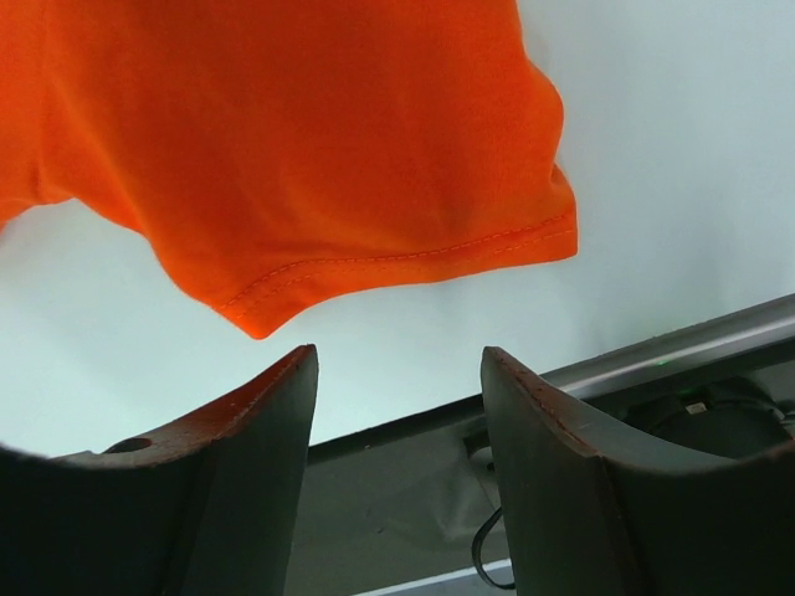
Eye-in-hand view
The distance between the lens and the orange cloth at column 302, row 152 is 14.1 cm.
Lining my fingers up with the orange cloth at column 302, row 152 takes a sideways move of 2.8 cm left.
